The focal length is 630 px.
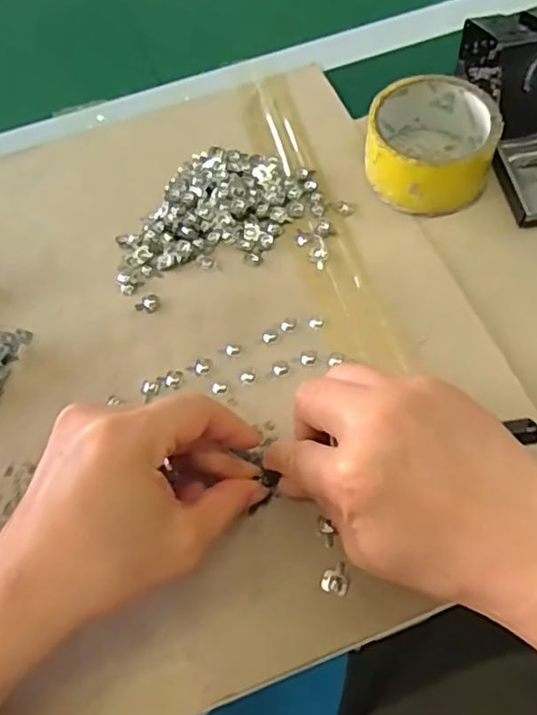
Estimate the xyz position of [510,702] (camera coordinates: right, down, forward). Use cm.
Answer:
(15.6, 22.1, 41.5)

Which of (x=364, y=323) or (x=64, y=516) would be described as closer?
(x=64, y=516)

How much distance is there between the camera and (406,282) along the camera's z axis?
40.5cm

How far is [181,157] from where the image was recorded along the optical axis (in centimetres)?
47.1

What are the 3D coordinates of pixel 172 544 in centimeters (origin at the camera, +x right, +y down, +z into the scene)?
(-4.1, 8.1, 27.8)

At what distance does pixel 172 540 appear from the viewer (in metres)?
0.278

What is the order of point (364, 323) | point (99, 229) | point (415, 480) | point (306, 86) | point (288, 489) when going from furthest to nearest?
point (306, 86)
point (99, 229)
point (364, 323)
point (288, 489)
point (415, 480)

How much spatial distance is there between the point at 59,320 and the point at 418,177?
0.821ft

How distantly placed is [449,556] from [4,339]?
0.296 metres

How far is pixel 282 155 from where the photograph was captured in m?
0.463

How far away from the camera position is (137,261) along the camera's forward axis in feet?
1.409

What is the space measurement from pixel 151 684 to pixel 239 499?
0.316 ft

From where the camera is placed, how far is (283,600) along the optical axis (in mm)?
328

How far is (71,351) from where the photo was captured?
0.395 metres

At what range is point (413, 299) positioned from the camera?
0.398 m

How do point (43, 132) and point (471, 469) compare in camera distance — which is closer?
point (471, 469)

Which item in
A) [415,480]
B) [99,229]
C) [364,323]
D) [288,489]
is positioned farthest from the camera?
[99,229]

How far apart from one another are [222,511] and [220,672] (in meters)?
0.078

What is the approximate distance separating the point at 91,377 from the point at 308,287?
148 mm

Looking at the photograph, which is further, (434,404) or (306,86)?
(306,86)

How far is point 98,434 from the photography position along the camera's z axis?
268 millimetres

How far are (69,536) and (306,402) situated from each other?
0.120 metres

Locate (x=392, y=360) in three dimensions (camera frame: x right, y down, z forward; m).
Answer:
(0.075, 0.001, 0.379)
